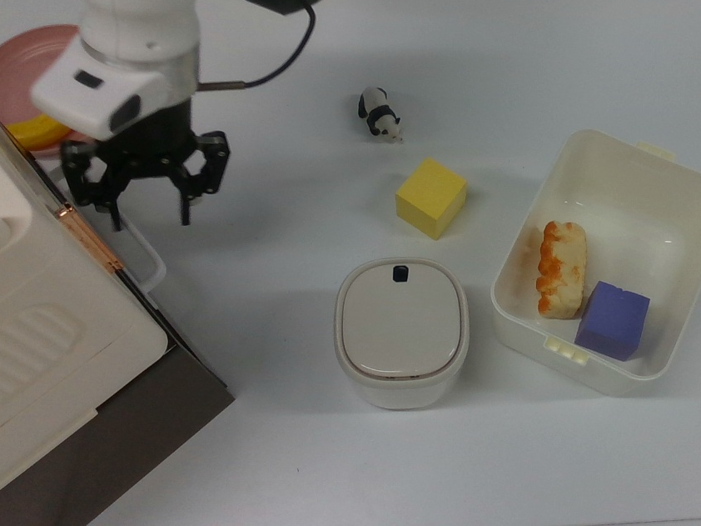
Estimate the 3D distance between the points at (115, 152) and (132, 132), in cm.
5.3
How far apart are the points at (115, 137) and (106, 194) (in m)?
0.086
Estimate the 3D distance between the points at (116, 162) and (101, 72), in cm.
12.4
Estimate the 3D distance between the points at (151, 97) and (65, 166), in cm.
13.1
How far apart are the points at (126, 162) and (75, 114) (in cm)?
12.1
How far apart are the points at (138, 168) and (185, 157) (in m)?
0.041
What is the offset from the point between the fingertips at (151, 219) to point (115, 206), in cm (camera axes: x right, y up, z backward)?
-1.5, 1.2, 4.4
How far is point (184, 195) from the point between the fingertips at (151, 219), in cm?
5.5
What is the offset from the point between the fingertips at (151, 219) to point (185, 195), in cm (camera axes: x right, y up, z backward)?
4.3, 2.3, 2.6
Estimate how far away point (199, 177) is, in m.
0.717
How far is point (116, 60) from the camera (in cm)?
54.2
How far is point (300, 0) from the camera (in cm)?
59.5
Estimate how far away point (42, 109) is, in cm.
54.1
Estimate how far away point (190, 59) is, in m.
0.574
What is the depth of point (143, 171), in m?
0.669
